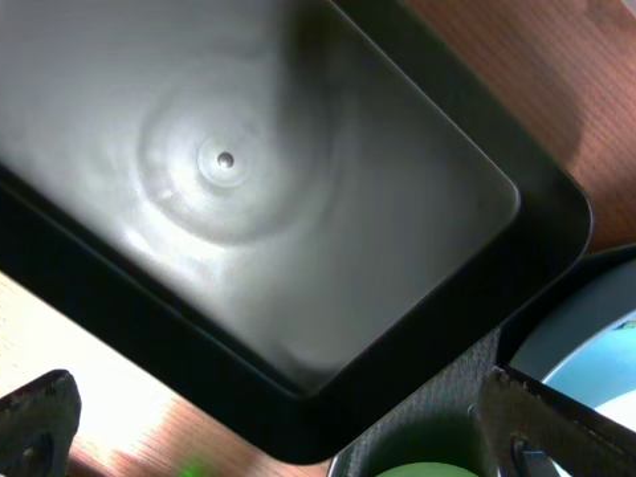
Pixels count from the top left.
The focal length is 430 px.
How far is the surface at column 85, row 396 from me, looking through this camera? That's 10.1in.
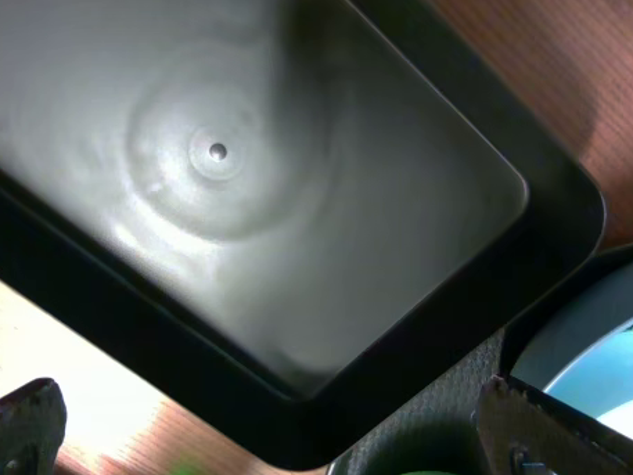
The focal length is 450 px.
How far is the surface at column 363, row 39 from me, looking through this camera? That's 7.6in.
